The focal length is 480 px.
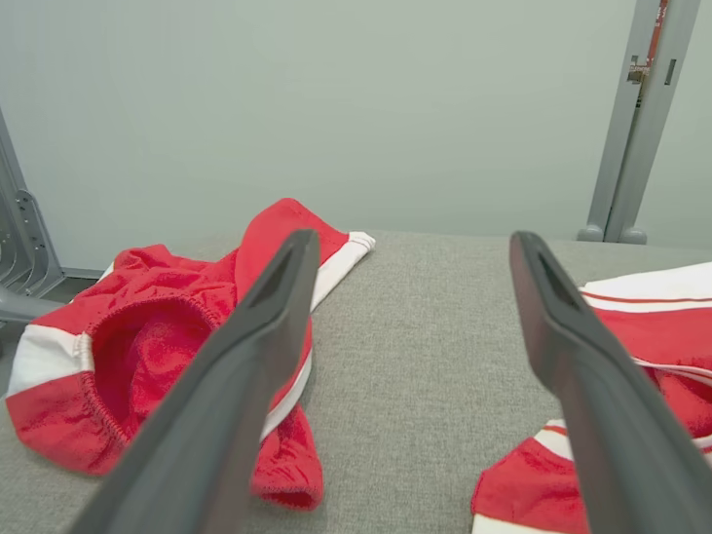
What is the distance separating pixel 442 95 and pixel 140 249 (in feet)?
1.535

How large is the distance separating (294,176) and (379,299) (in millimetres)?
460

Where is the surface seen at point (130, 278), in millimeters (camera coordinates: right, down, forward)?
(-162, 7, 359)

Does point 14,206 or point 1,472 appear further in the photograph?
point 14,206

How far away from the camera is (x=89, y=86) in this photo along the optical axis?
75.8 centimetres

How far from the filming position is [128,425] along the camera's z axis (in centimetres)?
27.1

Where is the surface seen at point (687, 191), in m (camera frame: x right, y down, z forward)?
(0.508, -0.114, 0.675)

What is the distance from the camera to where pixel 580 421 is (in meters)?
0.072

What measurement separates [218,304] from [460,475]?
16.8 centimetres

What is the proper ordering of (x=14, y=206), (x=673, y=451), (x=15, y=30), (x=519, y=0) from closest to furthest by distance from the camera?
1. (x=673, y=451)
2. (x=519, y=0)
3. (x=15, y=30)
4. (x=14, y=206)

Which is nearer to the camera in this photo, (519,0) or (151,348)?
(151,348)

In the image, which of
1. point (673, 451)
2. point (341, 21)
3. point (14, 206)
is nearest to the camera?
point (673, 451)

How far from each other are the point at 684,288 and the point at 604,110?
41.5 cm

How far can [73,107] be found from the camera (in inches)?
30.79

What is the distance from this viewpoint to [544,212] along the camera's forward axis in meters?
0.736

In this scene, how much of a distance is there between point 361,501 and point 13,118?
89.0 cm

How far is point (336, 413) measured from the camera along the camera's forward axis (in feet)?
0.930

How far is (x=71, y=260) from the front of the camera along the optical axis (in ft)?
3.156

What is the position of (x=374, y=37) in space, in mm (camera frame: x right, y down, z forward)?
(26, -322, 639)

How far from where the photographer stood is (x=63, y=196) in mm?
883

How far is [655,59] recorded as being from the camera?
0.589 m

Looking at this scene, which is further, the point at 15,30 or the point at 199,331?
the point at 15,30

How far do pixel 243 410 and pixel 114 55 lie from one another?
2.667 ft
